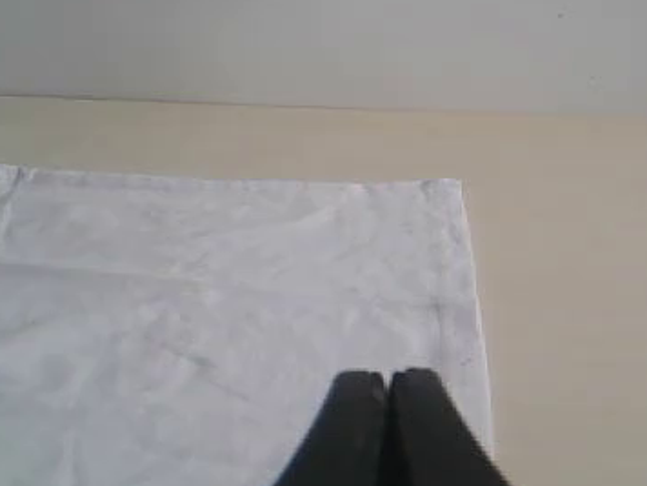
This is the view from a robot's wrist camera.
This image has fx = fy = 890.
(1) Depth estimate for the hem at [455, 263], please.
Solution: 50.4 cm
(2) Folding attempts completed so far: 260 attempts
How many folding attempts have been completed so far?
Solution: 260 attempts have been completed so far.
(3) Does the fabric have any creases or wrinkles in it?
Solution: Yes, the fabric has some creases and wrinkles.
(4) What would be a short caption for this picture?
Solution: White cloth on a pale tabletop
(5) Pixel [597, 40]: how much farther than pixel [622, 359]?
Solution: 19.5 cm
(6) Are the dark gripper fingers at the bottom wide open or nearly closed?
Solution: nearly closed
